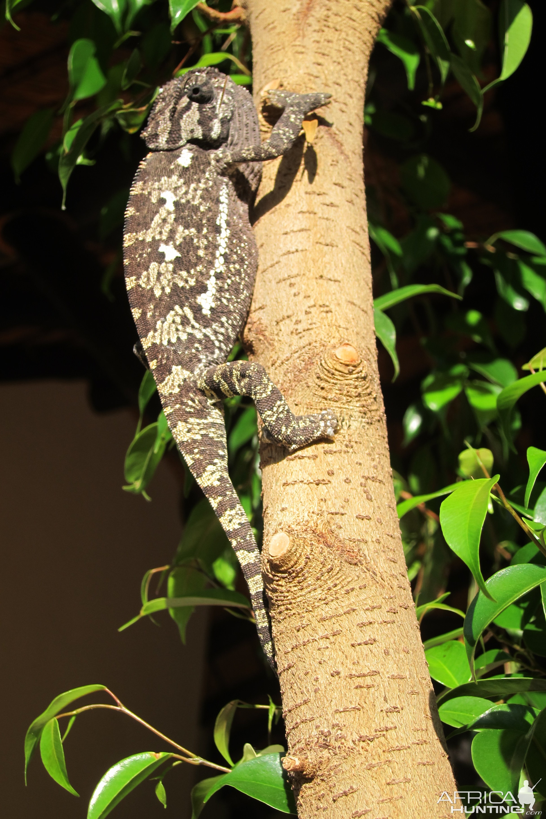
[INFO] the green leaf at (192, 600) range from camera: 36 centimeters
